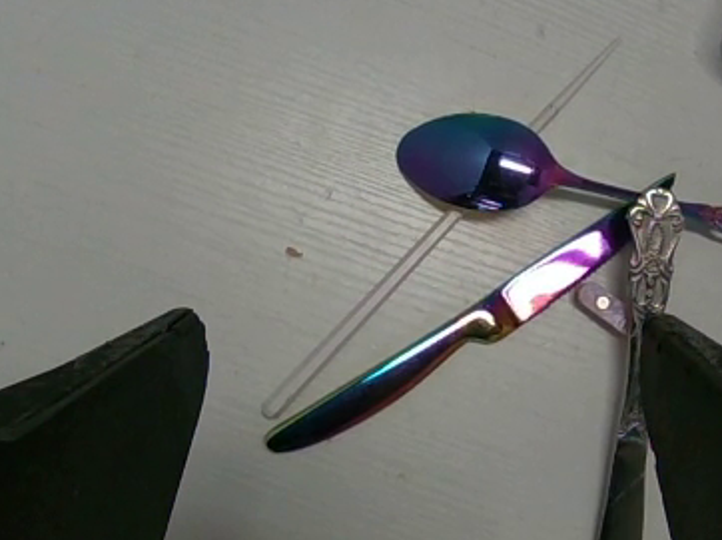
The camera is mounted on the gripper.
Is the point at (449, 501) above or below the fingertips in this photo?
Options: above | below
below
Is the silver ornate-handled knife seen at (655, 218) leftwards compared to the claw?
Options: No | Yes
No
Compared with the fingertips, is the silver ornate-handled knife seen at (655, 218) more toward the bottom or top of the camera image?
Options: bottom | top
top
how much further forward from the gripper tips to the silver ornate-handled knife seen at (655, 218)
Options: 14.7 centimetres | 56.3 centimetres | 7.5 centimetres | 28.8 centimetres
14.7 centimetres
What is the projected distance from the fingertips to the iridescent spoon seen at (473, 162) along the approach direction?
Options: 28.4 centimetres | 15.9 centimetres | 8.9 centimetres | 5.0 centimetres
15.9 centimetres
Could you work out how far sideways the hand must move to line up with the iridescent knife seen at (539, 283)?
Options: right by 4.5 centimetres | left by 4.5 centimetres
right by 4.5 centimetres
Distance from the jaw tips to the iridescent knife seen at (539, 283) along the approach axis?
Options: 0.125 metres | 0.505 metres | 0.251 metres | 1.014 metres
0.125 metres
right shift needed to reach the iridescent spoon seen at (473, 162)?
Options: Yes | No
Yes
